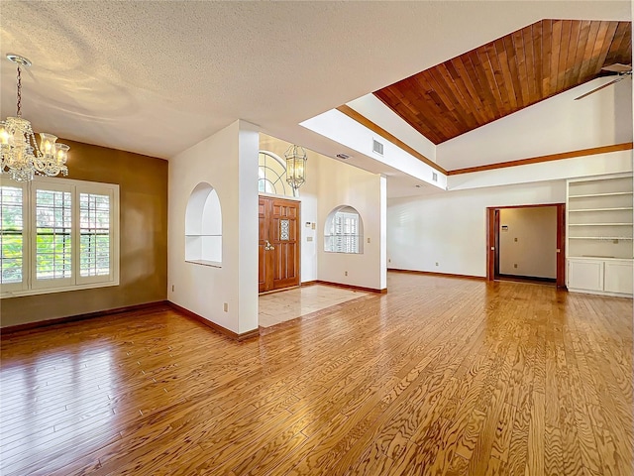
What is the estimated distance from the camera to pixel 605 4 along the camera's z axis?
1636 mm

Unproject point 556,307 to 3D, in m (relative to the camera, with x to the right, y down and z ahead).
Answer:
(4.20, 1.23, 4.82)

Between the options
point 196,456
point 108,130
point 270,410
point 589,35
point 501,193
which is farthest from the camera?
point 501,193

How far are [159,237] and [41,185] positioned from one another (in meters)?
1.69

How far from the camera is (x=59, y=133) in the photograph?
3777 mm

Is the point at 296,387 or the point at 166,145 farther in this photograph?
the point at 166,145

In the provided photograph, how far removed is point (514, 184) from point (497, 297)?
11.0 ft

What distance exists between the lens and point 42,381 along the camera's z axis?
2.43 meters

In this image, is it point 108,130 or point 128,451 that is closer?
point 128,451

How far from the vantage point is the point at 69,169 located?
4062 millimetres

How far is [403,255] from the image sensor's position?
30.5ft

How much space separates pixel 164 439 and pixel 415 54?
3.15 meters

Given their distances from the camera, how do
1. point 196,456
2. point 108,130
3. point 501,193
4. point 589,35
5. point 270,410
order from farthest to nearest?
point 501,193 > point 589,35 > point 108,130 > point 270,410 > point 196,456

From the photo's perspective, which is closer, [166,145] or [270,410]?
[270,410]

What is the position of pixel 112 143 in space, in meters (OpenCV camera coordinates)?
(-3.13, -1.45, 4.20)

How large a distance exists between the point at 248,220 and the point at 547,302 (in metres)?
5.67

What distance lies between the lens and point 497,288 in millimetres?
6652

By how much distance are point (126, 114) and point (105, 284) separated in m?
2.75

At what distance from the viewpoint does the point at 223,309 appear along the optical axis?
3551 millimetres

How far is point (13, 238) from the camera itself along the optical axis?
360cm

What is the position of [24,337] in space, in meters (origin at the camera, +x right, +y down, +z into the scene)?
(-3.63, 1.24, 3.41)

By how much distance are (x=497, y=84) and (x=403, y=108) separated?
186 cm

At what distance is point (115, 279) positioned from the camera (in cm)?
449
